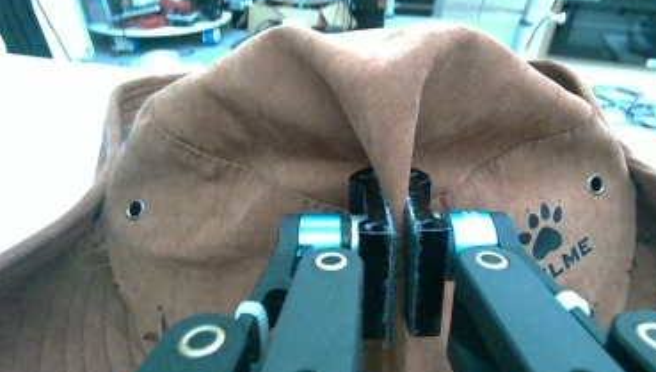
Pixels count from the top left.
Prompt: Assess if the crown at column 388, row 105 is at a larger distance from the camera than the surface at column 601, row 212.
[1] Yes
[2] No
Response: 2

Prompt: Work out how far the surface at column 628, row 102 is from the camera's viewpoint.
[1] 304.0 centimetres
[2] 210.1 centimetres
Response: 2

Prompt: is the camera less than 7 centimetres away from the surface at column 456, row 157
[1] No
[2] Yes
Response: 1

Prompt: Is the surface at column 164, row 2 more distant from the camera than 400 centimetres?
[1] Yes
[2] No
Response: 2

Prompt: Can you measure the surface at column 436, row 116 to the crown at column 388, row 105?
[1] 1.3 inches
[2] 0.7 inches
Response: 1

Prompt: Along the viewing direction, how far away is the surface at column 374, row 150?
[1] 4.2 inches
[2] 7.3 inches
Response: 1

